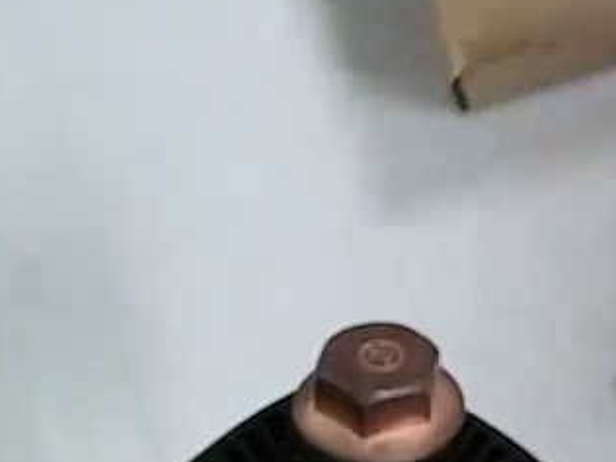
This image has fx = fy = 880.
Estimate the real-world distance between the copper bolt at (x=379, y=398) and the spot at (x=531, y=238). (Unit: millimetres)
150mm
From where this photo was taken, how far away is the spot at (x=176, y=332)? (Unit: millimetres)
275mm
How far into the scene is the spot at (x=494, y=451), counting from the camera? (Unit: millimetres)
112mm
What's the camera's distance to the copper bolt at (x=379, y=398)? (Unit: millimetres)
110mm
Between the spot at (x=494, y=451) and the spot at (x=307, y=195), what's the distance? (Unit: millimetres)
159mm
Find the distance between the spot at (x=61, y=336) and the camera. (Unit: millimetres)
284mm
Determine the distance from the spot at (x=611, y=431) to the spot at (x=232, y=170). (Unit: millimetres)
135mm
